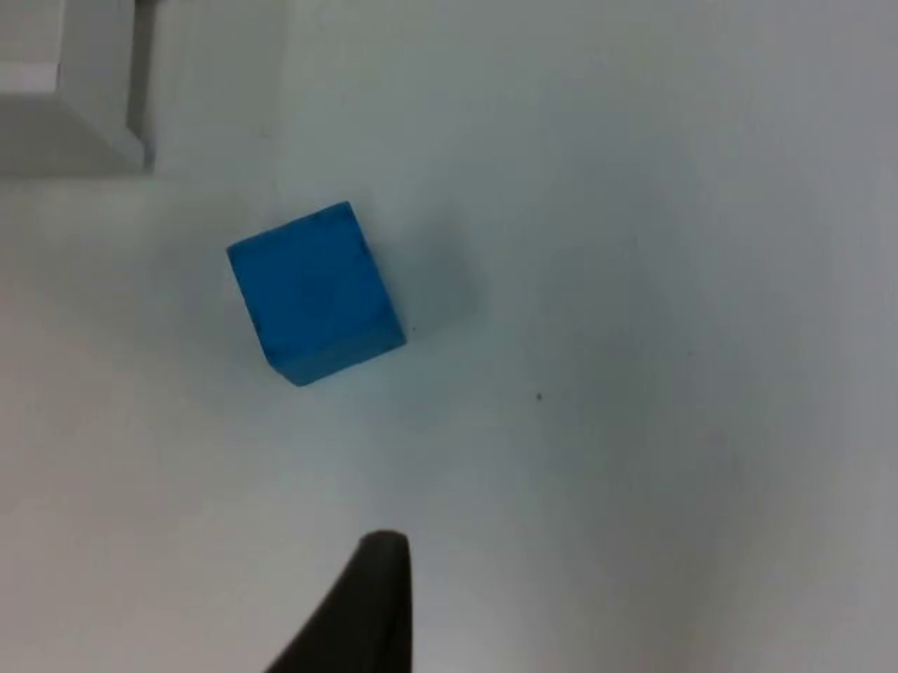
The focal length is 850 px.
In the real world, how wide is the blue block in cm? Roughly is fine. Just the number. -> 5
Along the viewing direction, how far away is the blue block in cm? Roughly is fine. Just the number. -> 31
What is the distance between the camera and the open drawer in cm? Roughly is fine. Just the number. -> 35
